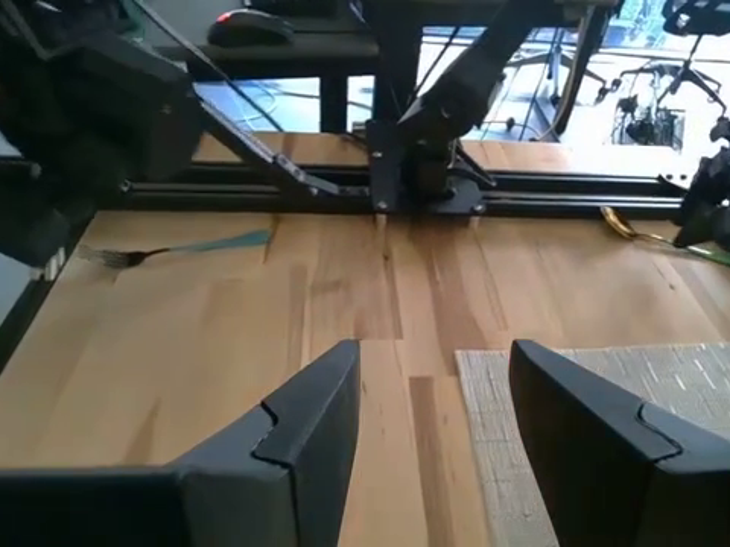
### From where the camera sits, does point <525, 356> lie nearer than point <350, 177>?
yes

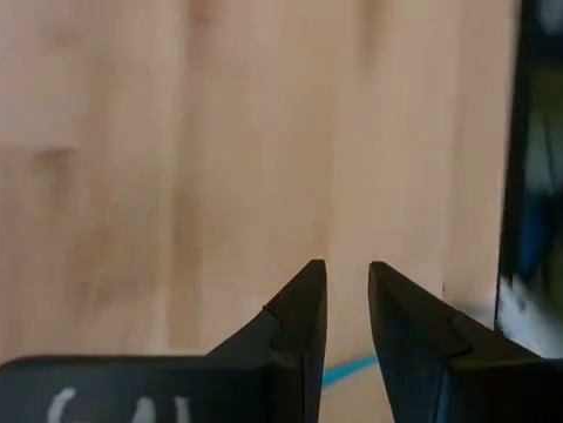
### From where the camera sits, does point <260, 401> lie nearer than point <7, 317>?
yes

